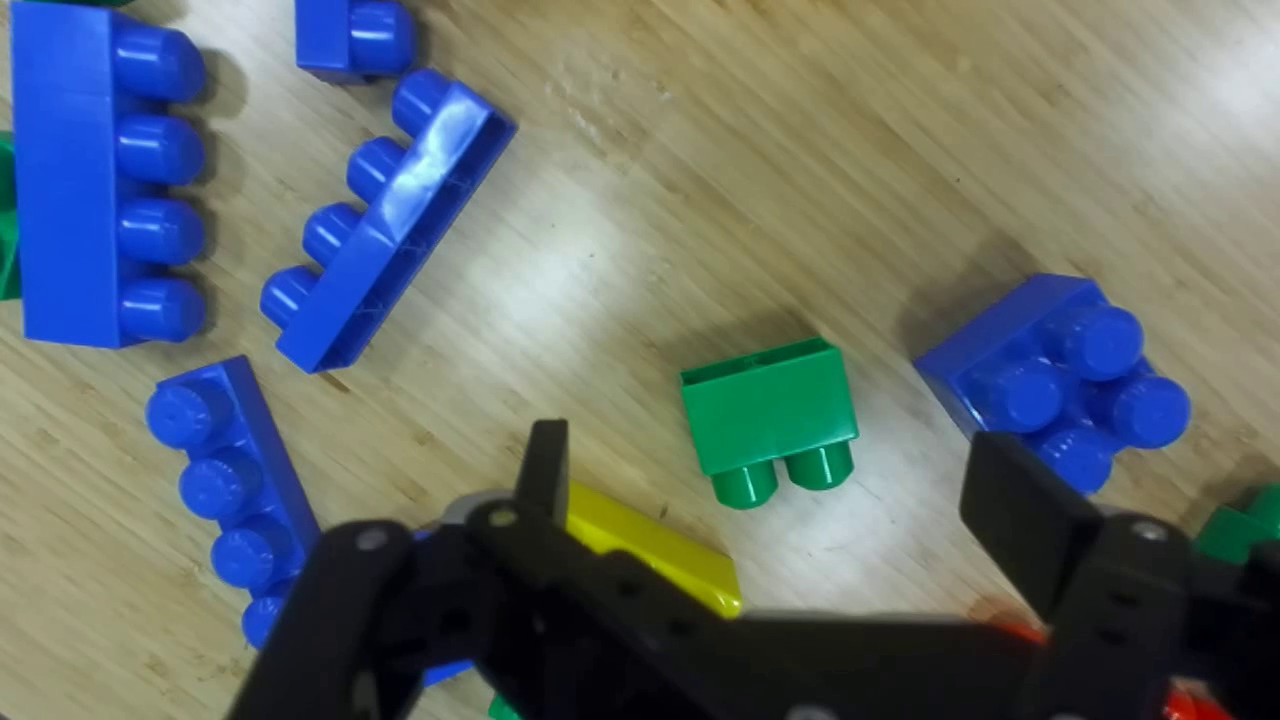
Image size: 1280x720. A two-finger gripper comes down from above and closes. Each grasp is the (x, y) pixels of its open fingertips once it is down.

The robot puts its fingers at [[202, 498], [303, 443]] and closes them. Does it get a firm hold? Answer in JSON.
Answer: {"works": true}

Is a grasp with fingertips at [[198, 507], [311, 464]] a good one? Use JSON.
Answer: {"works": true}

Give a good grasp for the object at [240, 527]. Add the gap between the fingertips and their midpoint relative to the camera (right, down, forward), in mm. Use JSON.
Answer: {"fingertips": [[176, 463], [320, 475]], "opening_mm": 66, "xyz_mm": [-176, 48, 330]}

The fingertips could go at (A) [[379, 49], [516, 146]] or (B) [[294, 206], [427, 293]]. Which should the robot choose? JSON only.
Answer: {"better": "B", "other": "off_balance"}

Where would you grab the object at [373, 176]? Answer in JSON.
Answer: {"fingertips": [[323, 170], [446, 265]]}

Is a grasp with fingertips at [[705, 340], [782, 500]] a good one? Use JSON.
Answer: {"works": true}

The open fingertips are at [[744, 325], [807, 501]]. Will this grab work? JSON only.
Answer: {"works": true}

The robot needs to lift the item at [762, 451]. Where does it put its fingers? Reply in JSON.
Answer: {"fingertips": [[670, 442], [865, 394]]}

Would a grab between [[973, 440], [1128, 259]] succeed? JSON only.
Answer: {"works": true}

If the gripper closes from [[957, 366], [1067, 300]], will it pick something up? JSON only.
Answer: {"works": false, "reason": "too_narrow"}

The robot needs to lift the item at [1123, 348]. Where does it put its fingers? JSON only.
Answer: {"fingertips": [[979, 434], [1148, 322]]}

